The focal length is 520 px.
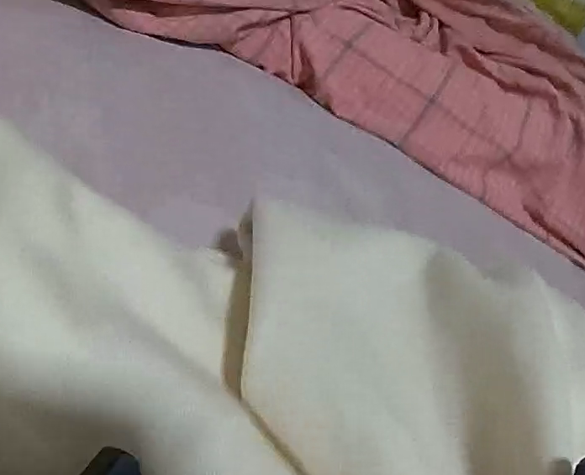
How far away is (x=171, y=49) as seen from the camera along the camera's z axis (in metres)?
0.445

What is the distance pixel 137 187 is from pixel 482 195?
434 mm

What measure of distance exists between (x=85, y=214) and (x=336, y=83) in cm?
43.4

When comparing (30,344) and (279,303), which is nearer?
(30,344)

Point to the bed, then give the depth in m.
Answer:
[156, 115], 0.318 m

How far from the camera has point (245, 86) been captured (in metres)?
0.462

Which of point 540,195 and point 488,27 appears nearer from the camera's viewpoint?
point 540,195

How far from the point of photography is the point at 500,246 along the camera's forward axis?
0.490 metres

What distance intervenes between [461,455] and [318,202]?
23.1cm

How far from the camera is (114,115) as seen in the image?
289 millimetres

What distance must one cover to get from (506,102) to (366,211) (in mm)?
334

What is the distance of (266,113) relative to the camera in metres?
0.428

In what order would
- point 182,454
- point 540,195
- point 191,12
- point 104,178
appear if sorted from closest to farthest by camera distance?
point 182,454 → point 104,178 → point 191,12 → point 540,195

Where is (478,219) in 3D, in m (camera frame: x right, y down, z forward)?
(0.193, -0.022, 0.517)

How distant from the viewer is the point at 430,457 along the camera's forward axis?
4.69 inches

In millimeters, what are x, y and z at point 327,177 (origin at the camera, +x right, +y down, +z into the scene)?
(25, -44, 375)

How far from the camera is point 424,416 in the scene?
0.416 ft

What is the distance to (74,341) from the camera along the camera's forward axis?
119 mm
